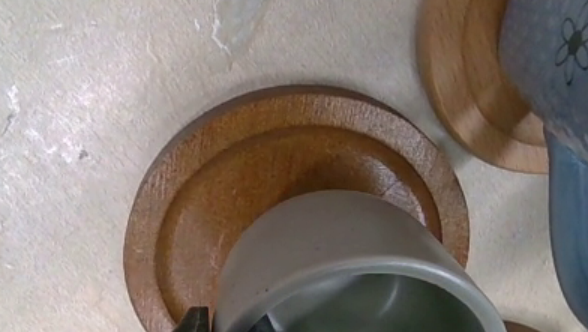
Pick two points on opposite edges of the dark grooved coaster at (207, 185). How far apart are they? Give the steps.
Actual size ≈ 9.8 cm
Edges: (124, 239), (443, 155)
Size in the image = √((443 − 124)² + (239 − 155)²) = 330 px
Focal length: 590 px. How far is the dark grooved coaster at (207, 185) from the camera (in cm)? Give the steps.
Depth = focal length × actual size / size in the image = 590 × 9.8 / 330 = 17.5 cm
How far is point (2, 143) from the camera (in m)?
0.170
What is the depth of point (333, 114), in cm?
16.4
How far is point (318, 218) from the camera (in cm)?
14.1
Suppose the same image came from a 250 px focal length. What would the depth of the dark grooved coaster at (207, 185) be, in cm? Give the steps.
Depth = focal length × actual size / size in the image = 250 × 9.8 / 330 = 7.4 cm
